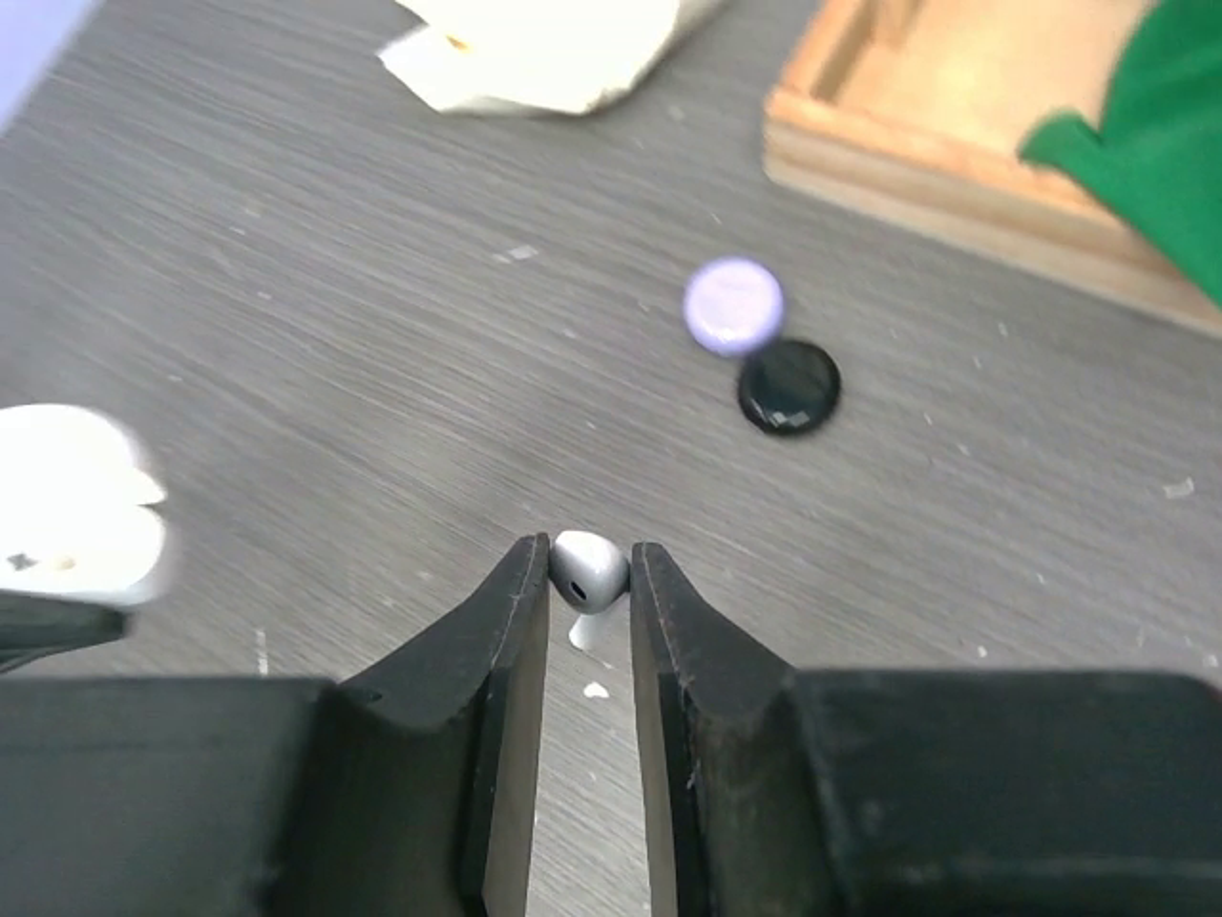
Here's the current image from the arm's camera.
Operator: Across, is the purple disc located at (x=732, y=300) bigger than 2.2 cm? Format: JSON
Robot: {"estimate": true}
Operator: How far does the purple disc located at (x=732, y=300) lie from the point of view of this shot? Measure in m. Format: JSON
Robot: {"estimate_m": 0.37}
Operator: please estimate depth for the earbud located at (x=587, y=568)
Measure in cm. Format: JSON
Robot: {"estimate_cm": 14}
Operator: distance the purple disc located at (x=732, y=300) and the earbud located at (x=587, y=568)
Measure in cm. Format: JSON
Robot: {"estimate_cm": 26}
